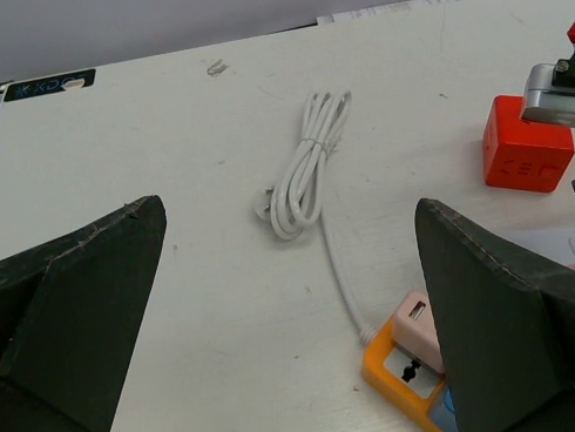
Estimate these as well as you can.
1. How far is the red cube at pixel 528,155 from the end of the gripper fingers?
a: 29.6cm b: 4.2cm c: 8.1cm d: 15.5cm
a: 29.6cm
